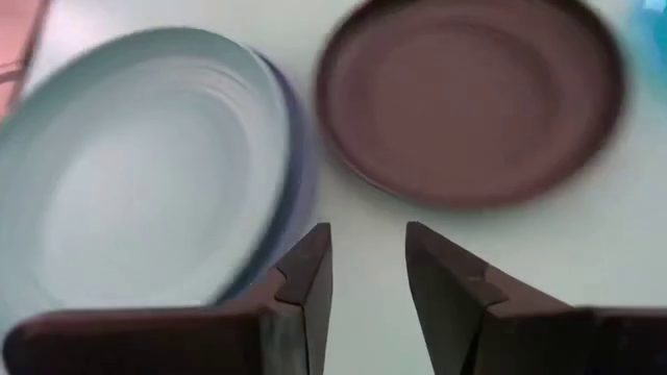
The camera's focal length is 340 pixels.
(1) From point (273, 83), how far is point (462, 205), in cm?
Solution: ~15.2 cm
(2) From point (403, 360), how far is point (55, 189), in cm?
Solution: ~29.7 cm
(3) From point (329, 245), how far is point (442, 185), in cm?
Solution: ~13.9 cm
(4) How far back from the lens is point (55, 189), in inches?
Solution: ~10.8 in
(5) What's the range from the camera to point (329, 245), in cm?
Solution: ~9.3 cm
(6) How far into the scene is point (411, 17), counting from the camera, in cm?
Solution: ~26.4 cm
